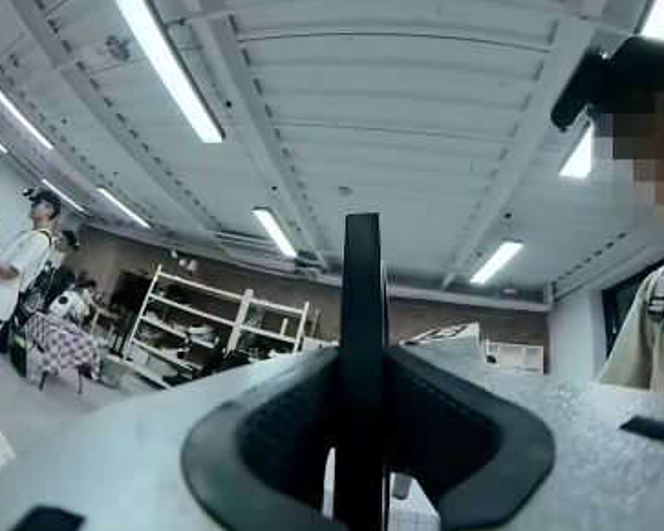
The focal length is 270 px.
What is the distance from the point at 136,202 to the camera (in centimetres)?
467.5

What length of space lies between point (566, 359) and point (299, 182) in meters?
4.44

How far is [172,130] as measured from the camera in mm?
2464

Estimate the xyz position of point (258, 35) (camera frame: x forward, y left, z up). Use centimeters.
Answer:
(134.3, 49.6, 141.3)

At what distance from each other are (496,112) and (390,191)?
4.166 ft

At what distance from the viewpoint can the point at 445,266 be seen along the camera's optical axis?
152.93 inches

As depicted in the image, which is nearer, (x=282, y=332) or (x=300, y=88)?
(x=300, y=88)

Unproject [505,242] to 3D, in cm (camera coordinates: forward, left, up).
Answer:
(226.9, -159.9, 16.4)

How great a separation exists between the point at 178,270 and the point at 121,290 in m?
1.43

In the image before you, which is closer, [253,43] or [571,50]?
[571,50]

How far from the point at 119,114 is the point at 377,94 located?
2.83 m

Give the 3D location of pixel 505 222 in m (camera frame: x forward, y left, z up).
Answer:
(2.574, -1.837, 0.402)

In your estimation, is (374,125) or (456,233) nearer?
(374,125)

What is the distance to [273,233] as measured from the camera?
3.34 metres

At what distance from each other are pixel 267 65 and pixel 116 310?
578.2 cm

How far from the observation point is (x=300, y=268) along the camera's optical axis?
15.092ft

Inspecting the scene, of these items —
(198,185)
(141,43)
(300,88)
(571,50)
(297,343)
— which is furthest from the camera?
(297,343)

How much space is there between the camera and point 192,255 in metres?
5.27

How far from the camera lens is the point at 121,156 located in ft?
10.53

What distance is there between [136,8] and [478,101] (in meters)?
2.11

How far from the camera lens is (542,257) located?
3054mm

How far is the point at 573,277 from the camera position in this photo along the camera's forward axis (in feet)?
10.45

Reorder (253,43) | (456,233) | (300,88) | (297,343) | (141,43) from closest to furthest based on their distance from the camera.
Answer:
(141,43)
(253,43)
(300,88)
(456,233)
(297,343)
